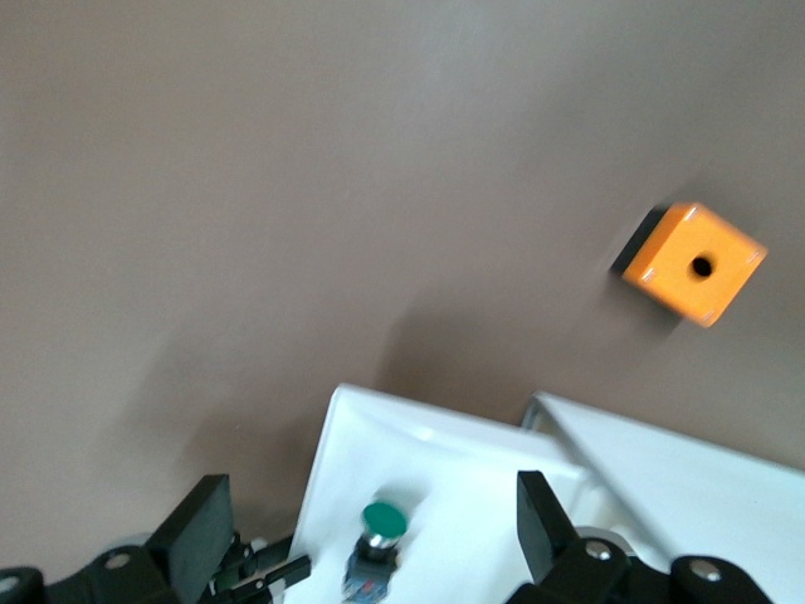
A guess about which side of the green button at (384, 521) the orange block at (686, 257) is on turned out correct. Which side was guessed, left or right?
right
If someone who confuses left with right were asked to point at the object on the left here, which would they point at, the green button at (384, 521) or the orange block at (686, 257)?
the orange block
